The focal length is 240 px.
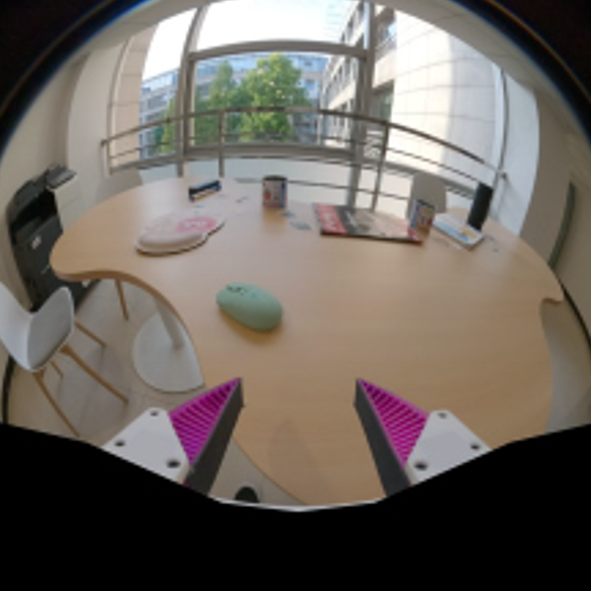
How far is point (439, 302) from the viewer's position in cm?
37.9

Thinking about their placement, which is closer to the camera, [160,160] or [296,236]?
[296,236]

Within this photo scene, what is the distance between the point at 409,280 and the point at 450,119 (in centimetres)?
224.0

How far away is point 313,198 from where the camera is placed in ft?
6.341

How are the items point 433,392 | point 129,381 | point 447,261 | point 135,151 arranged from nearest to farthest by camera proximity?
point 433,392 → point 447,261 → point 129,381 → point 135,151

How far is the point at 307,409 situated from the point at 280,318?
12.5 centimetres

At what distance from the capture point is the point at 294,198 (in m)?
1.935

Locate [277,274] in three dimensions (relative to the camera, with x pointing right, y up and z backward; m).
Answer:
(-0.030, 0.035, -0.403)

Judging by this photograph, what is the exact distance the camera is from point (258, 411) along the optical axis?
224 millimetres

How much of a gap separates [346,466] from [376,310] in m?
0.234

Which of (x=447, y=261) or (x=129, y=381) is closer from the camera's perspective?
(x=447, y=261)

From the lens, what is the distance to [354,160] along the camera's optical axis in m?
1.690

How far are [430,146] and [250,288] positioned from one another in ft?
6.906

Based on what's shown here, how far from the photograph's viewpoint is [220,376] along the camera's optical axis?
9.89 inches

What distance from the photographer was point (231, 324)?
1.026 feet

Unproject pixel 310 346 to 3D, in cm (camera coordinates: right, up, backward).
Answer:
(1.9, -6.3, -29.5)

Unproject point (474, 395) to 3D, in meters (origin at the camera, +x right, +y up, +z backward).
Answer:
(0.244, -0.137, -0.234)

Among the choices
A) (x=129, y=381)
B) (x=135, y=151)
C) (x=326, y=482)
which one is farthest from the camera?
(x=135, y=151)

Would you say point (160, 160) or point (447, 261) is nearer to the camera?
point (447, 261)

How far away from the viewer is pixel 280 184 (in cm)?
59.1

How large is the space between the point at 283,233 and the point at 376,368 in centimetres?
35.7

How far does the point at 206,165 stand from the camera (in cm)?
175.0

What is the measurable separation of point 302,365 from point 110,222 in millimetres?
748
